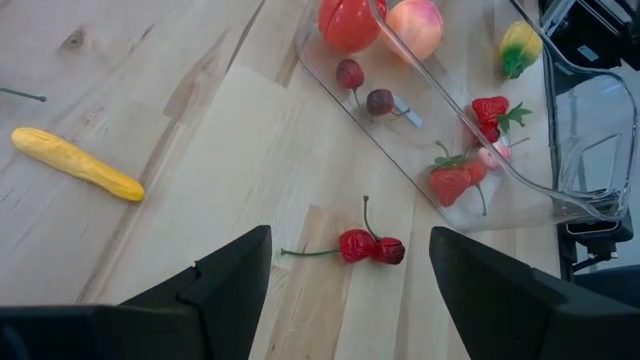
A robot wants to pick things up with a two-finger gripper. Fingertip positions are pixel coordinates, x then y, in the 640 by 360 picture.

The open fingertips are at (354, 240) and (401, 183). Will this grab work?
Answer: No

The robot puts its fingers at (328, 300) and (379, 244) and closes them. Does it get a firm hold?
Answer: No

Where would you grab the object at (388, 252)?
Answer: [[363, 219], [367, 279]]

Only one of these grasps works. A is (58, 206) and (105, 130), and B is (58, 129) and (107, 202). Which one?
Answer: A

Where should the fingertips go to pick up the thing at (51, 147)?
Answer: [[59, 196], [102, 138]]

